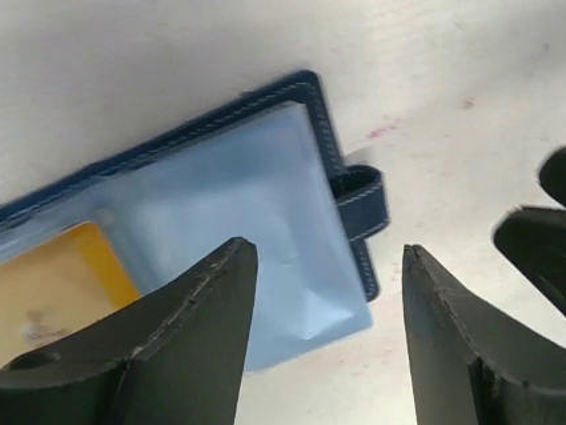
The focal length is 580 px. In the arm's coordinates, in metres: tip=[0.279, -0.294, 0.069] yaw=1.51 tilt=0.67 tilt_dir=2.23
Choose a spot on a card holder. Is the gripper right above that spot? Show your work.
Card holder: at (80, 221)
Going straight down, the gripper lands at: (254, 182)
Error right in the image ≈ -0.053 m
Error up in the image ≈ 0.000 m
Image right, in the arm's axes = (cos(yaw), sin(yaw)) = (cos(1.51), sin(1.51)) = (0.061, 0.998)
Image up, in the arm's axes = (-sin(yaw), cos(yaw)) = (-0.998, 0.061)
Move = error right · image right + error up · image up = -0.053 · (0.061, 0.998) + 0.000 · (-0.998, 0.061) = (-0.003, -0.053) m
Goal = tip + move = (0.279, -0.294) + (-0.003, -0.053) = (0.276, -0.347) m
Length of the move = √((-0.003)² + (-0.053)²) = 0.053 m
Lined up (within 0.02 m)? 0.053 ≥ 0.02, so no
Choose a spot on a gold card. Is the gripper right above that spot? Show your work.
Gold card: at (32, 300)
Going straight down, the gripper lands at: (254, 182)
Error right in the image ≈ -0.071 m
Error up in the image ≈ -0.021 m
Image right, in the arm's axes = (cos(yaw), sin(yaw)) = (cos(1.51), sin(1.51)) = (0.061, 0.998)
Image up, in the arm's axes = (-sin(yaw), cos(yaw)) = (-0.998, 0.061)
Move = error right · image right + error up · image up = -0.071 · (0.061, 0.998) + (-0.021) · (-0.998, 0.061) = (0.017, -0.072) m
Goal = tip + move = (0.279, -0.294) + (0.017, -0.072) = (0.296, -0.366) m
Length of the move = √(0.017² + (-0.072)²) = 0.074 m
Lined up (within 0.02 m)? 0.074 ≥ 0.02, so no
